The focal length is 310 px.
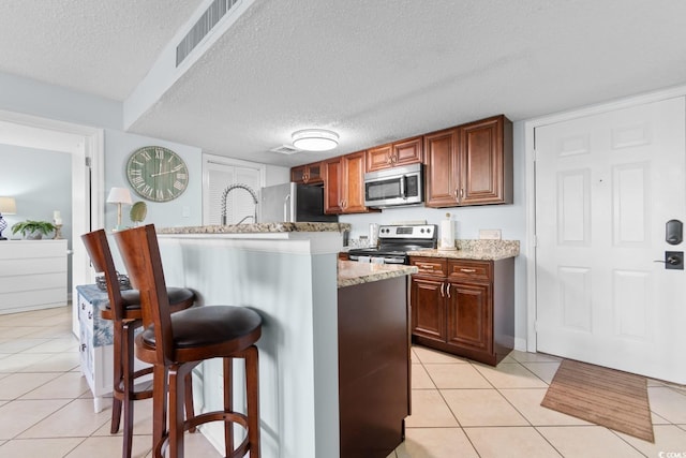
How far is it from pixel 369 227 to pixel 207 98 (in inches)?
95.2

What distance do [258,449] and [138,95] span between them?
9.81 ft

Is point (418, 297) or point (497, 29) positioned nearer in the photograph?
point (497, 29)

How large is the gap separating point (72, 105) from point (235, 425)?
3.12 m

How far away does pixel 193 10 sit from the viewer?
1869 mm

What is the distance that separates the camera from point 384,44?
5.66 feet

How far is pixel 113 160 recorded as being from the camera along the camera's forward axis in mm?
3115

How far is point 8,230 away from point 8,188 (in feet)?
2.03

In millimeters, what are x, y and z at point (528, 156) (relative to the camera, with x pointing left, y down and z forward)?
(-1702, -667, 2861)

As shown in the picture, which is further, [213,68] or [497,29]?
[213,68]

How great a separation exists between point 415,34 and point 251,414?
75.1 inches

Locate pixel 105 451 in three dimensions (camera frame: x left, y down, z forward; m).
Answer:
(1.18, 1.10, 1.56)

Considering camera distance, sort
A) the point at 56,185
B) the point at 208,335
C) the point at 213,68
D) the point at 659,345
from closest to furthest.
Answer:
the point at 208,335
the point at 213,68
the point at 659,345
the point at 56,185

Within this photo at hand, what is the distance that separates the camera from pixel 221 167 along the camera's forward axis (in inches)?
171

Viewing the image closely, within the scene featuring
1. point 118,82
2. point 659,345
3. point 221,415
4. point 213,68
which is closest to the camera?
point 221,415

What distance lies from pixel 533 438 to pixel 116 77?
3883 millimetres

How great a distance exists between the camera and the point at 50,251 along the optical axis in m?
4.45

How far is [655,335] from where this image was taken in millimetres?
2303

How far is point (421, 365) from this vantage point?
2.58 m

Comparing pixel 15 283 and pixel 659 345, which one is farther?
pixel 15 283

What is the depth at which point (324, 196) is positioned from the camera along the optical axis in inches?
173

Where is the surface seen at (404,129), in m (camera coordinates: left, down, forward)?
(-0.62, -1.01, 3.16)

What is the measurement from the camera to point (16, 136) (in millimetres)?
3395
